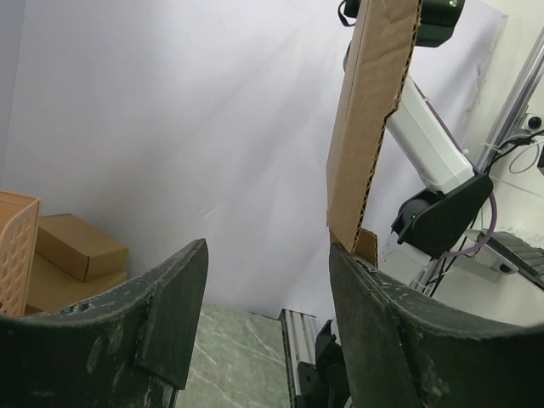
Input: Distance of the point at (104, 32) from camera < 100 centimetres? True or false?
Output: True.
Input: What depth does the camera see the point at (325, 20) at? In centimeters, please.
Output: 70.0 centimetres from the camera.
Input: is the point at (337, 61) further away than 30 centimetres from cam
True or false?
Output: True.
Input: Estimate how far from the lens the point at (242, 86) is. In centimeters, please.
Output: 71.6 centimetres or so.
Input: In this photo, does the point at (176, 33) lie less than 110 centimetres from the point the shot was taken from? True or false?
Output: True.
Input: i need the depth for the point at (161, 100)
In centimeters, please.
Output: About 70.9 centimetres.
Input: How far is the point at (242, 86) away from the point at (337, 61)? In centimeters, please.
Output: About 21.1 centimetres, straight-line.
